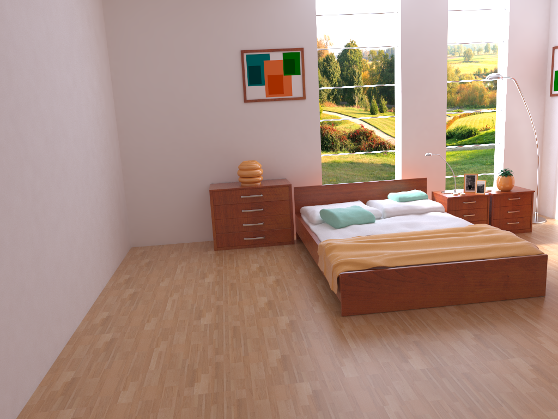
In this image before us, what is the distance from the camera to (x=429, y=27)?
5065mm

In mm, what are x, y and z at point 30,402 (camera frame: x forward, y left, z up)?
(2384, 1224, -953)

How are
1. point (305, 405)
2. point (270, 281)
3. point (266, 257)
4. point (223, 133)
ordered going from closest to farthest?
point (305, 405) < point (270, 281) < point (266, 257) < point (223, 133)

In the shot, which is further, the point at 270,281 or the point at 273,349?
the point at 270,281

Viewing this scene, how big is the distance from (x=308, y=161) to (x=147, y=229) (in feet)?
6.11

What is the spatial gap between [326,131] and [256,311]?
4.43 metres

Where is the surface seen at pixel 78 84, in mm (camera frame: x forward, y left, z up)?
(3678, 1524, 952)

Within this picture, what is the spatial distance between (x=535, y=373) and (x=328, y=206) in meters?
2.64

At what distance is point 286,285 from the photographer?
3781mm

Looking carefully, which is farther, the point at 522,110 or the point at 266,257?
the point at 522,110

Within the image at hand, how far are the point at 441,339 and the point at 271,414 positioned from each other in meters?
1.15

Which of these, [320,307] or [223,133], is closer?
[320,307]

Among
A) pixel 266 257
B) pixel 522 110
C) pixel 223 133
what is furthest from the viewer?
pixel 522 110

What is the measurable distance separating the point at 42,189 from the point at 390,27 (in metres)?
5.74

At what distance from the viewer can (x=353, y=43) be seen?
23.1ft

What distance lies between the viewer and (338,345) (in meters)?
2.79

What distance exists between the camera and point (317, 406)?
2.23m

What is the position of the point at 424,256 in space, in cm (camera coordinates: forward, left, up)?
(328, -99, -32)

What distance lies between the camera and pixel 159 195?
16.7 feet

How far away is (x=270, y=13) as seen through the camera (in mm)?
4855

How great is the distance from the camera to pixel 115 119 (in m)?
4.85

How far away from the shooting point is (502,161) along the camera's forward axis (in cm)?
548

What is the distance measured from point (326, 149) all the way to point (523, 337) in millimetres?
4878
